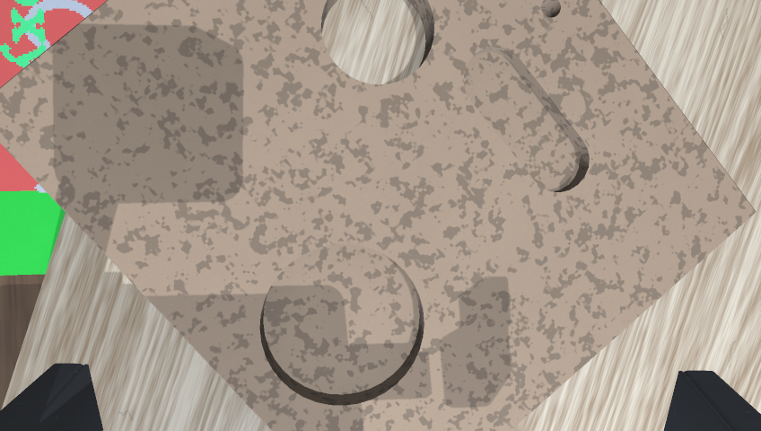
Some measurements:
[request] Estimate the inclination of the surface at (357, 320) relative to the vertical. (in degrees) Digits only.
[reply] 90
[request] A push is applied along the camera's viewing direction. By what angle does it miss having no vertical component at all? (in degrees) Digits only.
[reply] 83
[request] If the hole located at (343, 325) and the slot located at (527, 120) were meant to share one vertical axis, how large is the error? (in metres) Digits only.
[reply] 0.084
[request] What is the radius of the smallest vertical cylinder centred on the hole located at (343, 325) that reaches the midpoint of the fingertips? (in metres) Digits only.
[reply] 0.006
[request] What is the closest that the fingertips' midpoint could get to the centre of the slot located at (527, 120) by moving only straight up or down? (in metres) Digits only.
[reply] 0.079
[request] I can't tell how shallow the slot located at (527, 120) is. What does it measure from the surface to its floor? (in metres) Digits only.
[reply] 0.006
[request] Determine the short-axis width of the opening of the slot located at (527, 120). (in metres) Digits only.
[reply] 0.020
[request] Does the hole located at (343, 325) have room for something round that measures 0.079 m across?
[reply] Nope
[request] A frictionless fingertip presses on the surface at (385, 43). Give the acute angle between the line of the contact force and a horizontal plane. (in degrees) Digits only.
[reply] 90
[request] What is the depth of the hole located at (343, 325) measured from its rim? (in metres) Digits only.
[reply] 0.008
